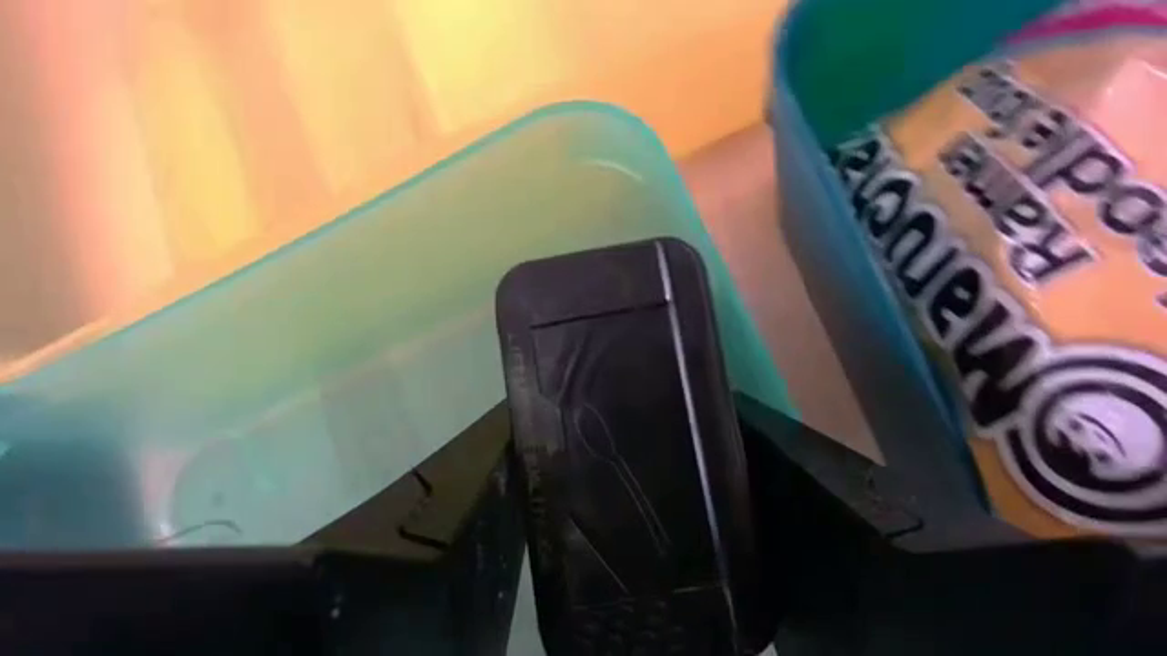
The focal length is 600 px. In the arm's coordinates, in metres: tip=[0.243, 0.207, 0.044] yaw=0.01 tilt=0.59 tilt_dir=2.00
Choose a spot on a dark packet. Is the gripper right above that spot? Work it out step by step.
Dark packet: at (629, 438)
Going straight down, the gripper lands at: (638, 425)
Error right in the picture ≈ 0.003 m
Error up in the picture ≈ -0.002 m
Picture right, in the arm's axes = (cos(yaw), sin(yaw)) = (cos(0.01), sin(0.01)) = (1.000, 0.010)
Picture up, in the arm's axes = (-sin(yaw), cos(yaw)) = (-0.010, 1.000)
Move = error right * picture right + error up * picture up = 0.003 * (1.000, 0.010) + (-0.002) * (-0.010, 1.000) = (0.003, -0.002) m
Goal = tip + move = (0.243, 0.207) + (0.003, -0.002) = (0.246, 0.205) m
Distance to move = sqrt(0.003^2 + (-0.002)^2) = 0.004 m
Lined up (within 0.02 m)? 0.004 < 0.02, so yes
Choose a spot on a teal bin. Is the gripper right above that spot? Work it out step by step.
Teal bin: at (365, 347)
Going straight down, the gripper lands at: (638, 425)
Error right in the picture ≈ -0.096 m
Error up in the picture ≈ 0.024 m
Picture right, in the arm's axes = (cos(yaw), sin(yaw)) = (cos(0.01), sin(0.01)) = (1.000, 0.010)
Picture up, in the arm's axes = (-sin(yaw), cos(yaw)) = (-0.010, 1.000)
Move = error right * picture right + error up * picture up = -0.096 * (1.000, 0.010) + 0.024 * (-0.010, 1.000) = (-0.096, 0.023) m
Goal = tip + move = (0.243, 0.207) + (-0.096, 0.023) = (0.147, 0.230) m
Distance to move = sqrt((-0.096)^2 + 0.023^2) = 0.099 m
Lined up (within 0.02 m)? 0.099 >= 0.02, so no
